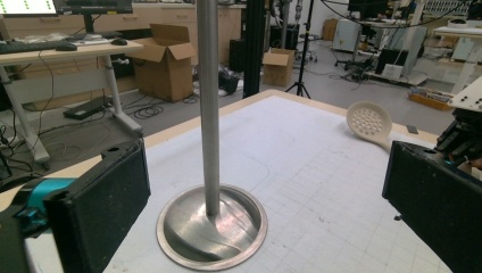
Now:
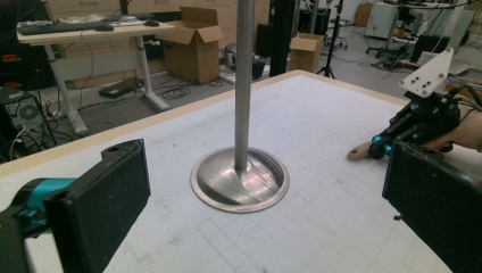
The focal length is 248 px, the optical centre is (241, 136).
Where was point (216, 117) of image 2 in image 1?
[186, 149]
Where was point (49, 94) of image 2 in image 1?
[3, 119]
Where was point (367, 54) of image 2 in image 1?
[336, 66]
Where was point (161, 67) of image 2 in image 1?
[132, 85]
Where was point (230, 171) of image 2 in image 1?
[202, 214]
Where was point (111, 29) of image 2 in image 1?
[74, 48]
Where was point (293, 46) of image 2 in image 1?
[266, 60]
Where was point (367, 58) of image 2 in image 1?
[336, 71]
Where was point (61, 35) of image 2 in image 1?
[16, 57]
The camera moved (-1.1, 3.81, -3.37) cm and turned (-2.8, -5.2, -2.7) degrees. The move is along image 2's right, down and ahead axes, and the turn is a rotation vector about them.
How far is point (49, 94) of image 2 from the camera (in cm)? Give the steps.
Match in image 1: (3, 119)
Lens distortion: small
With the camera's turn undone = (3, 119) rotated by (2.8, 5.2, 2.7) degrees = (43, 99)
Parallax in x = 43 - 49 = -6 px, too small to triangulate
Depth by eye ≈ 205.4 cm
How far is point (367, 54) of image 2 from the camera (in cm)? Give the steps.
Match in image 1: (336, 66)
Lens distortion: small
With the camera's turn undone = (336, 66) rotated by (2.8, 5.2, 2.7) degrees = (368, 55)
Parallax in x = 368 - 367 = 1 px, too small to triangulate
Depth by eye ≈ 365.8 cm
